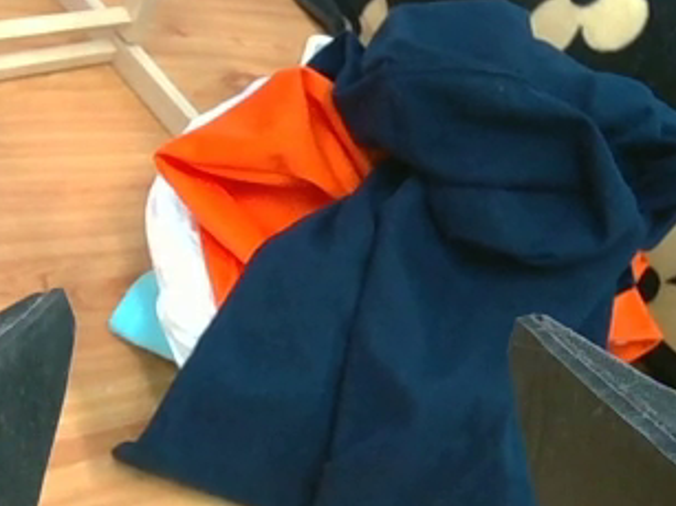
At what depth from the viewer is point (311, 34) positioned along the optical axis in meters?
0.822

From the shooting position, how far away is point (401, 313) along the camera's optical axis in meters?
0.394

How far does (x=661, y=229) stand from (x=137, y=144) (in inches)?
13.65

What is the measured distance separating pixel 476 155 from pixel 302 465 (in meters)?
0.167

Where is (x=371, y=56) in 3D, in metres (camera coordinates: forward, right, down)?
(0.412, 0.016, -0.095)

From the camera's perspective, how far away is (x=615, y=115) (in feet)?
1.470

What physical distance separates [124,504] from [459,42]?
0.925ft

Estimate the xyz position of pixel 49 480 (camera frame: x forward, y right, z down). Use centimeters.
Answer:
(41.0, -13.9, 11.0)

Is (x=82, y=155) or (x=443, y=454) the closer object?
(x=443, y=454)

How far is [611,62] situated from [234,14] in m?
0.339

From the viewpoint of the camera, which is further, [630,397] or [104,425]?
[104,425]

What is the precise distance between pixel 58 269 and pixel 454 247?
0.234 metres

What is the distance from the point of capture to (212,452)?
41.5 cm

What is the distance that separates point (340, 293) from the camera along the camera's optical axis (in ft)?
1.312

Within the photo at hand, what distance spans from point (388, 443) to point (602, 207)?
0.141 meters

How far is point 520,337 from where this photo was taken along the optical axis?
149 mm

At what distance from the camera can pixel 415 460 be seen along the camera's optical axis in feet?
1.231

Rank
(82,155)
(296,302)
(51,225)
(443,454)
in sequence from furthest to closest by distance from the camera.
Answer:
(82,155) > (51,225) > (296,302) > (443,454)

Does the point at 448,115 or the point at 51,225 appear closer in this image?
the point at 448,115

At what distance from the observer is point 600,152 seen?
1.275 feet

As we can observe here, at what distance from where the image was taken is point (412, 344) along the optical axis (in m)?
0.386

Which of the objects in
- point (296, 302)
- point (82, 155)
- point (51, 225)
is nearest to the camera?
point (296, 302)

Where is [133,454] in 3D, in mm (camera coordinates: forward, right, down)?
(419, -100, 98)
